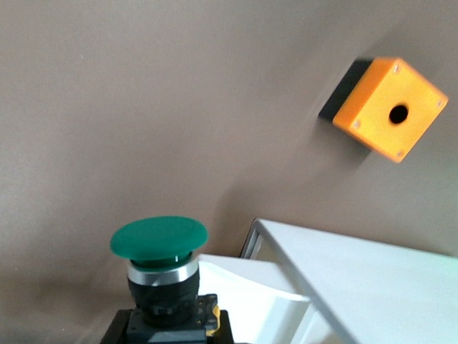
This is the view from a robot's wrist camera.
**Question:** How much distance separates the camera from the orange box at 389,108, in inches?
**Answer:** 13 in

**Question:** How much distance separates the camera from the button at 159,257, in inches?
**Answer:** 5 in

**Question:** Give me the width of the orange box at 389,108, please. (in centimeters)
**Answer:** 10 cm

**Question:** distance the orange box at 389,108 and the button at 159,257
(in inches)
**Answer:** 12 in

